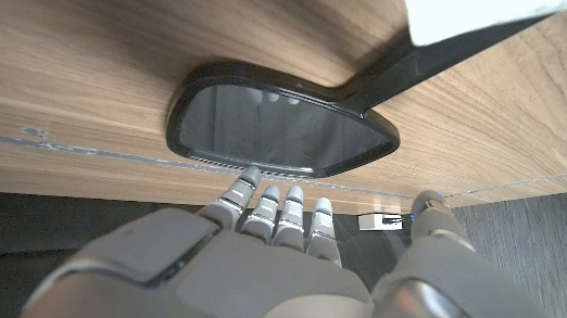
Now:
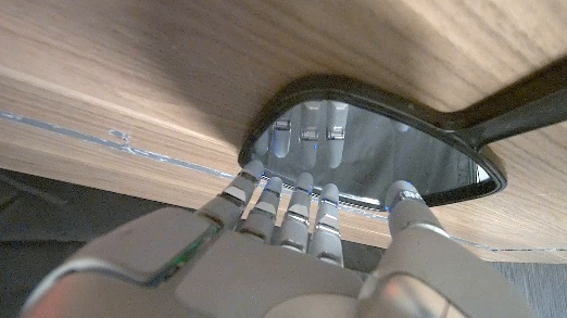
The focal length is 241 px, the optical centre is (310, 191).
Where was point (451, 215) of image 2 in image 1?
[378, 174]
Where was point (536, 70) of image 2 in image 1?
[379, 51]
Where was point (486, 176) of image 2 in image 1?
[383, 136]
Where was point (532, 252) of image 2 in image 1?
[454, 197]
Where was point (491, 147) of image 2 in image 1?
[378, 112]
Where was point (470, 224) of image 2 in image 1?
[396, 179]
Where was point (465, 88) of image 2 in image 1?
[337, 67]
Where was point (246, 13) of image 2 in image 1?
[132, 15]
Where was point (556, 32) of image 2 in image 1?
[378, 24]
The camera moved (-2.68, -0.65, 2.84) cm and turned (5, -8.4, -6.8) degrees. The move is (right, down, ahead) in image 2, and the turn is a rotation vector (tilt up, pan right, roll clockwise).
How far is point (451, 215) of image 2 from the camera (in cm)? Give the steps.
In image 1: (378, 174)
Lens distortion: small
Corrected for the turn = (378, 174) rotated by (-5, 8.4, 6.8) degrees = (418, 205)
Disparity in x = 418 - 451 = -33 px
Pixels from centre = 418 - 310 = 108 px
Depth = (focal length × move right - pixels from centre × move ahead) / disparity = (241 × (-2.68) - 108 × 2.84) / (-33) = (-645.88 - 306.72) / (-33) = -952.6 / (-33) = 28.9 cm
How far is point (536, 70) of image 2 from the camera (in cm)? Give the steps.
In image 1: (379, 51)
Lens distortion: small, but non-square pixels can throw off triangulation
Estimated depth ≈ 9.3 cm
